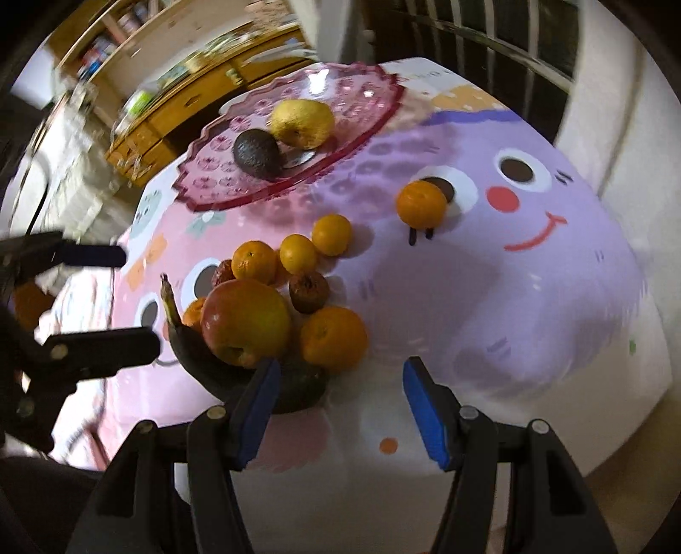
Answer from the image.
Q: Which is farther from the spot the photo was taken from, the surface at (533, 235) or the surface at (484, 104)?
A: surface at (484, 104)
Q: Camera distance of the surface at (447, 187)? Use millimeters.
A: 216
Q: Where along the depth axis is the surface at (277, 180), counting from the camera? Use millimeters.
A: 273
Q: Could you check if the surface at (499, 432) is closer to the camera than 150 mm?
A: yep
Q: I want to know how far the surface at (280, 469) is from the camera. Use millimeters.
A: 168
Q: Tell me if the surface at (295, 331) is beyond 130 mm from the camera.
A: yep
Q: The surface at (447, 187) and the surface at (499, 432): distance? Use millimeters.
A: 214
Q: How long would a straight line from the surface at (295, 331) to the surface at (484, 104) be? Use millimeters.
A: 379
